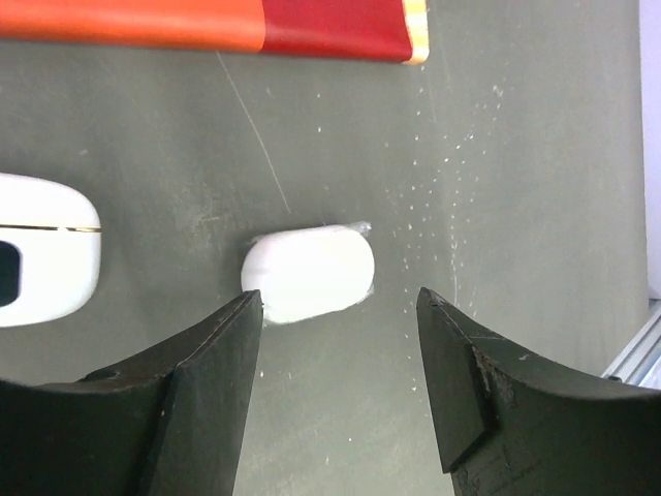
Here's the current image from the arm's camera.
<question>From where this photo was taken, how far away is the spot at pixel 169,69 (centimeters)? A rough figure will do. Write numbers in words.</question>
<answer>sixteen centimetres</answer>
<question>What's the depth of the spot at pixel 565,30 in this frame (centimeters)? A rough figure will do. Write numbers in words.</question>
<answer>thirty-six centimetres</answer>
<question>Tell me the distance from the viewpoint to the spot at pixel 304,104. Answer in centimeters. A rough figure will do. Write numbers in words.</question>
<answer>twenty centimetres</answer>
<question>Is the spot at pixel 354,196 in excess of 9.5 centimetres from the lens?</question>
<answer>yep</answer>
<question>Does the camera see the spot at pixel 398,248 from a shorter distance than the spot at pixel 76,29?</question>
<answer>nope</answer>
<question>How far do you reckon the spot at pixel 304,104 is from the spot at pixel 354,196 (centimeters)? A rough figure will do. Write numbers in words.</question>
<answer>five centimetres</answer>
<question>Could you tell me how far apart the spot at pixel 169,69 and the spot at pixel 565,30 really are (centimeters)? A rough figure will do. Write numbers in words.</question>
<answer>thirty-six centimetres</answer>
